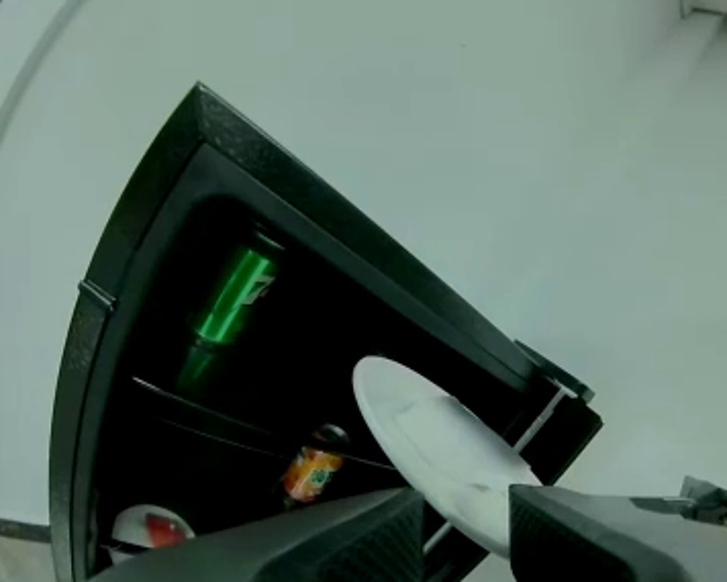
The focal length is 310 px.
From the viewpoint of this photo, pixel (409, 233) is 23.3 in away.
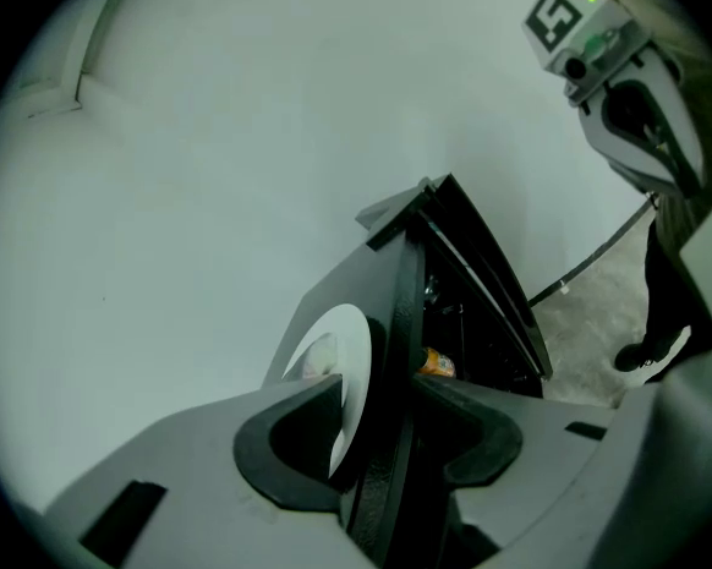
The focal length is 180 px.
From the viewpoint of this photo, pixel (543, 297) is 27.1 in away.
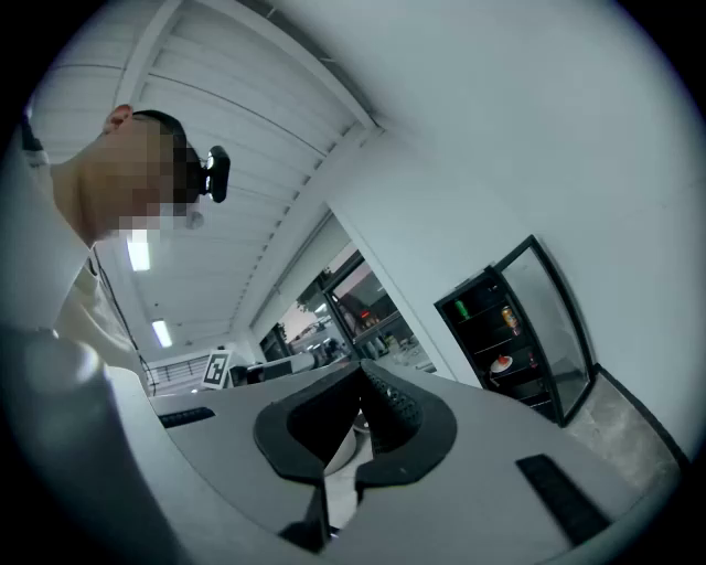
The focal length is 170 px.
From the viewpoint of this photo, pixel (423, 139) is 39.6 in away.
